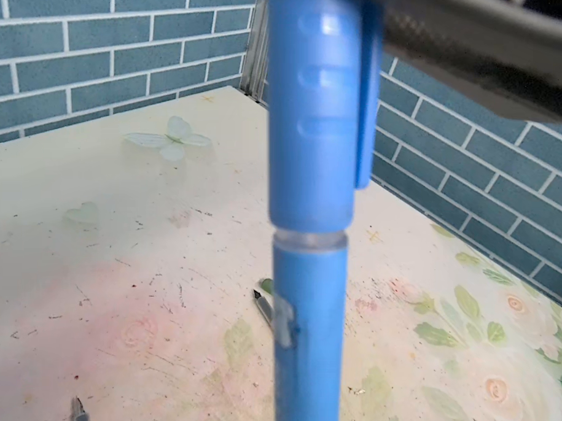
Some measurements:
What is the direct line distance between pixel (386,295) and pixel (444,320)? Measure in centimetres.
7.3 centimetres
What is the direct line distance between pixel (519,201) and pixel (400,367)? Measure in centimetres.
33.7 centimetres
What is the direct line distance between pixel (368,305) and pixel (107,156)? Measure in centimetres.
36.0 centimetres
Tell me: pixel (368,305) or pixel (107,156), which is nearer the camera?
pixel (368,305)
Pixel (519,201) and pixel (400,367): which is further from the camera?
pixel (519,201)
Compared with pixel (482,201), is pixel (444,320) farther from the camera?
no
